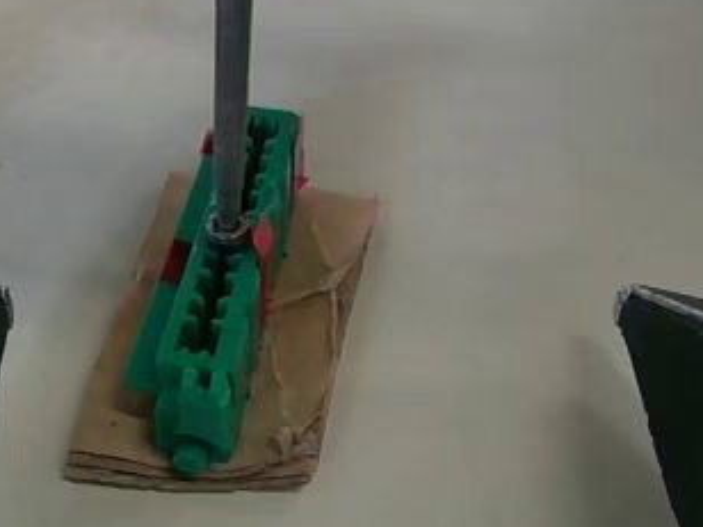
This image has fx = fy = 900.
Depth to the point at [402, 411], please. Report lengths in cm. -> 11.1 cm
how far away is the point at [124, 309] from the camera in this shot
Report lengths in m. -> 0.110 m
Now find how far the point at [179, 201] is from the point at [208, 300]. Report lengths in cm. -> 2.6 cm
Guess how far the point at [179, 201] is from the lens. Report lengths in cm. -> 12.2 cm
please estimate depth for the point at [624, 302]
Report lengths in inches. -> 3.8 in
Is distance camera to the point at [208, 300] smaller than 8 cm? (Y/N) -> N
